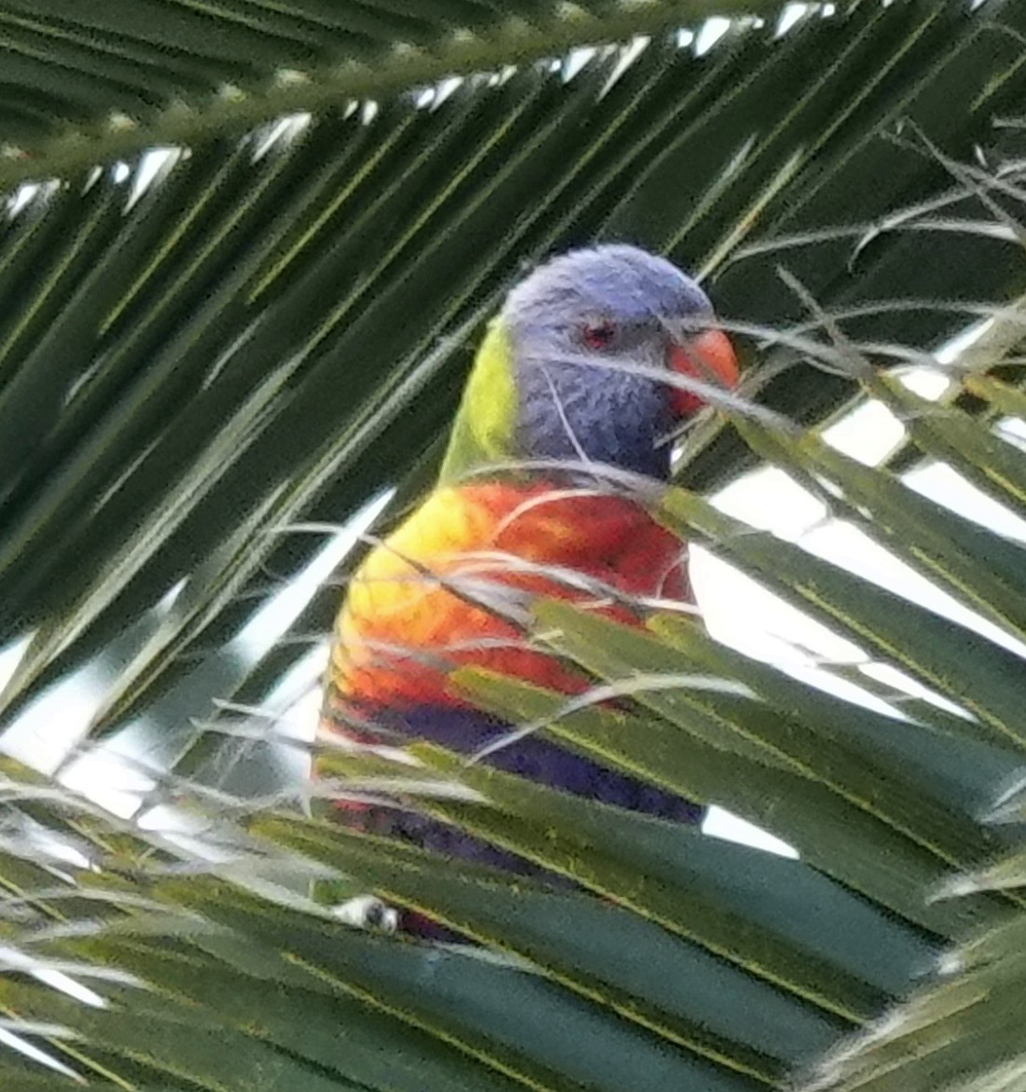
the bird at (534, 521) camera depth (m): 0.59
